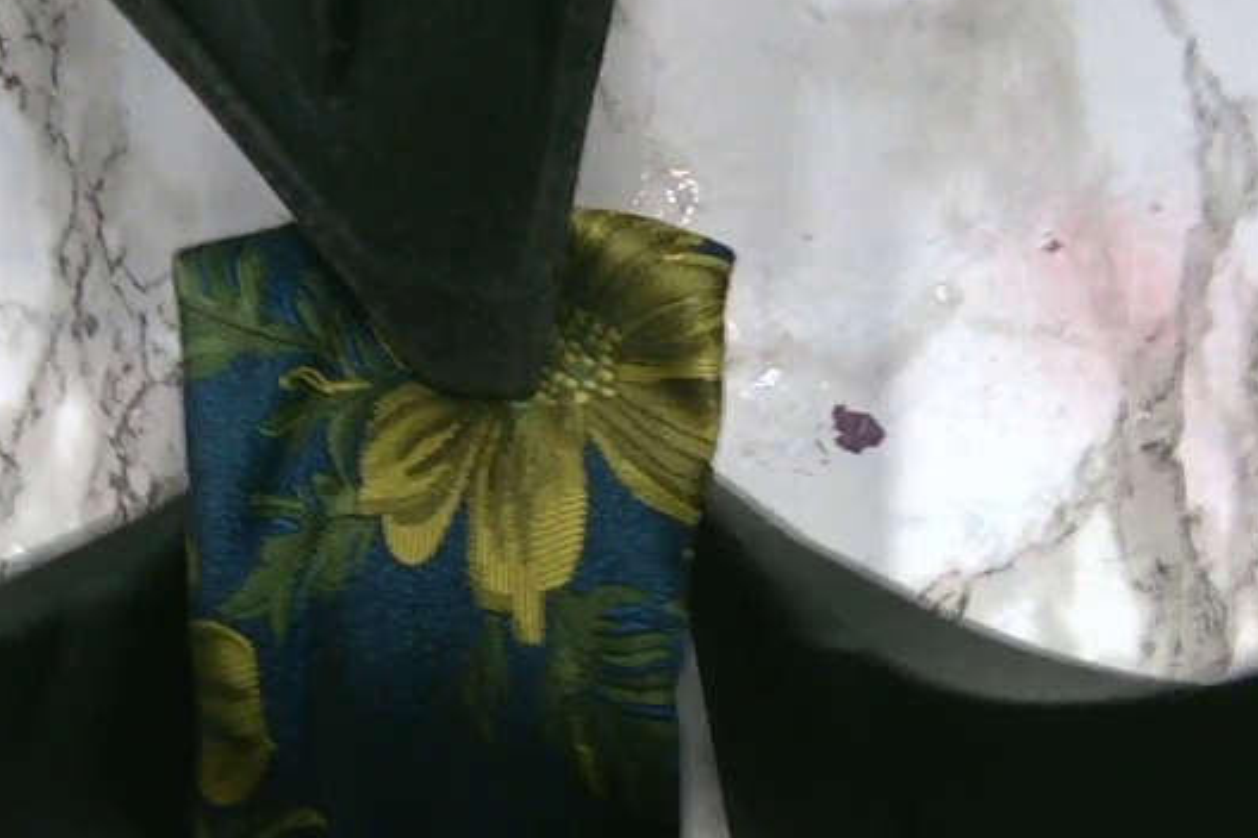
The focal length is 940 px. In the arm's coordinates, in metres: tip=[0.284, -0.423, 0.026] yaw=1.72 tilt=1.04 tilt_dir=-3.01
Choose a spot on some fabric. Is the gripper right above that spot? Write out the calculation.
Fabric: pixel (441, 624)
Spot straight below the gripper: (474, 490)
Offset right in the image ≈ -0.002 m
Offset up in the image ≈ -0.016 m
Image right, in the arm's axes = (cos(yaw), sin(yaw)) = (cos(1.72), sin(1.72)) = (-0.149, 0.989)
Image up, in the arm's axes = (-sin(yaw), cos(yaw)) = (-0.989, -0.149)
Move = offset right × image right + offset up × image up = -0.002 × (-0.149, 0.989) + (-0.016) × (-0.989, -0.149) = (0.016, 0.000) m
Goal = tip + move = (0.284, -0.423) + (0.016, 0.000) = (0.300, -0.423) m
Length of the move = √(0.016² + 0.000²) = 0.016 m
Lined up (within 0.02 m)? 0.016 < 0.02, so yes
